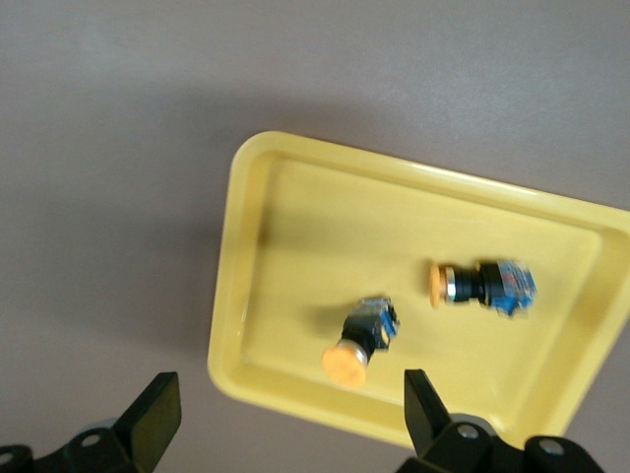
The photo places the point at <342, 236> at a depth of 339 millimeters.
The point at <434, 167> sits 306 millimeters from the camera.
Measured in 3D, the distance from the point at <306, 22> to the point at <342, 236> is 174 millimeters.
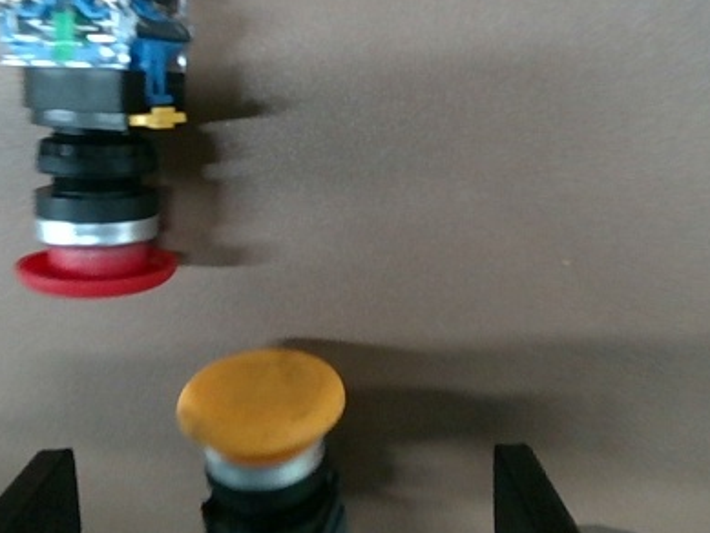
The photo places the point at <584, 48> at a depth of 149 millimeters.
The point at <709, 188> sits 151 millimeters from the camera.
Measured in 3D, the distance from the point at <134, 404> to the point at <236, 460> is 62 millimeters.
